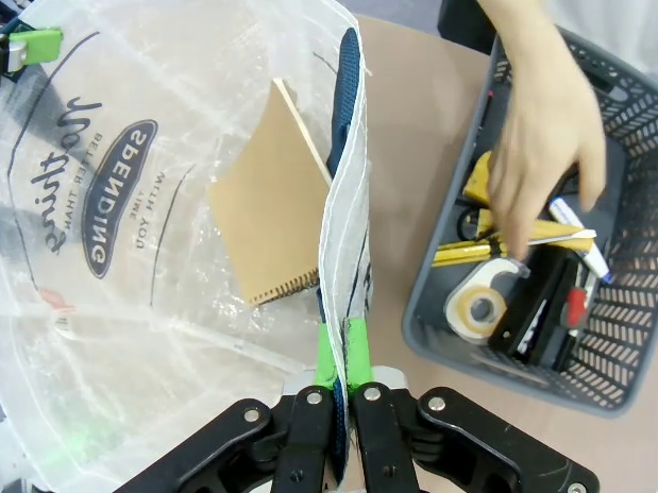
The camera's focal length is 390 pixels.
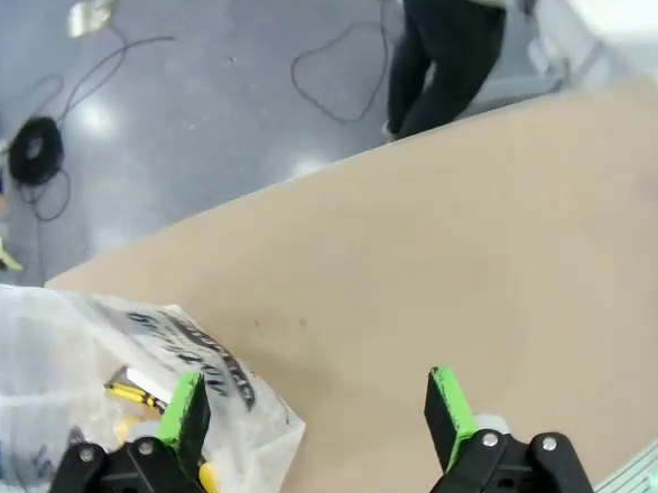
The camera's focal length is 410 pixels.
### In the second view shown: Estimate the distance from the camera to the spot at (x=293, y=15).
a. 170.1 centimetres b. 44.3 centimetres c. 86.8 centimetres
a

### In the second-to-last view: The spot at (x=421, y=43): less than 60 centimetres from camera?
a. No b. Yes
b

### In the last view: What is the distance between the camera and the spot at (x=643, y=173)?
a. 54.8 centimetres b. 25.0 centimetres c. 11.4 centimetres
a

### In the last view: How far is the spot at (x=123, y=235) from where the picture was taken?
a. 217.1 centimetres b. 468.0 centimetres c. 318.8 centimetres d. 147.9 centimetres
d

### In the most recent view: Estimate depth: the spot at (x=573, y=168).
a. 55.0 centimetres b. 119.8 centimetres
a

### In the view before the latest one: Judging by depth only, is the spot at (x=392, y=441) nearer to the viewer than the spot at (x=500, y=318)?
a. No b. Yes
b

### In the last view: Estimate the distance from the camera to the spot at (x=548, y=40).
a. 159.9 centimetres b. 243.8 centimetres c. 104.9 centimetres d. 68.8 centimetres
a

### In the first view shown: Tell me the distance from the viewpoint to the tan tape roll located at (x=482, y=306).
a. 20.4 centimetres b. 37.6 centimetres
b

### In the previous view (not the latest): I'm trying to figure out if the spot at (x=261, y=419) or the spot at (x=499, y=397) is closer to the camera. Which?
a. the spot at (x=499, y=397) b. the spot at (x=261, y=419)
b

